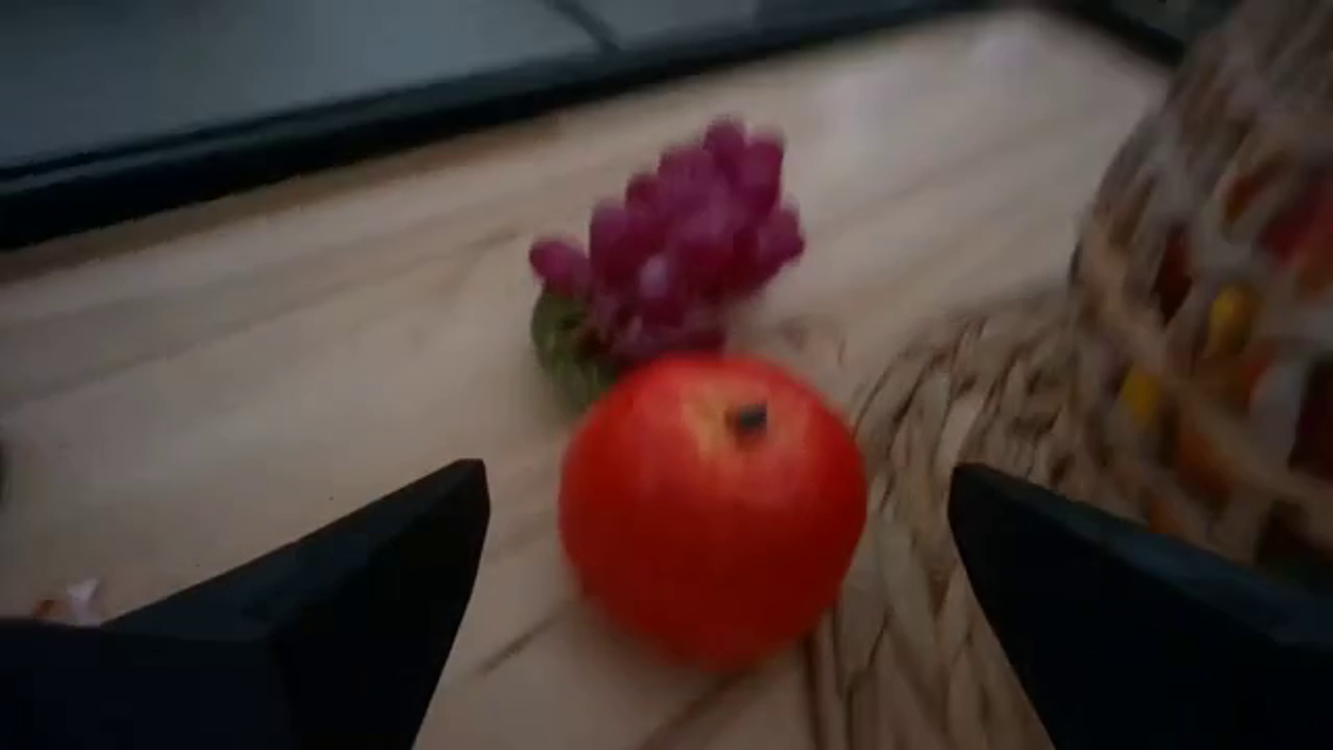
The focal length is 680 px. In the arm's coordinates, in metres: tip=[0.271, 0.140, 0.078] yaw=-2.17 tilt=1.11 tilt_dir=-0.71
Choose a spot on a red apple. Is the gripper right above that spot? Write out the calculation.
Red apple: pixel (715, 480)
Spot straight below the gripper: (673, 623)
Error right in the picture ≈ 0.004 m
Error up in the picture ≈ 0.021 m
Picture right, in the arm's axes = (cos(yaw), sin(yaw)) = (cos(-2.17), sin(-2.17)) = (-0.564, -0.826)
Picture up, in the arm's axes = (-sin(yaw), cos(yaw)) = (0.826, -0.564)
Move = error right · picture right + error up · picture up = 0.004 · (-0.564, -0.826) + 0.021 · (0.826, -0.564) = (0.015, -0.015) m
New position = tip + move = (0.271, 0.140) + (0.015, -0.015) = (0.286, 0.125) m
Length of the move = √(0.015² + (-0.015)²) = 0.021 m
Lined up (within 0.02 m)? 0.021 ≥ 0.02, so no
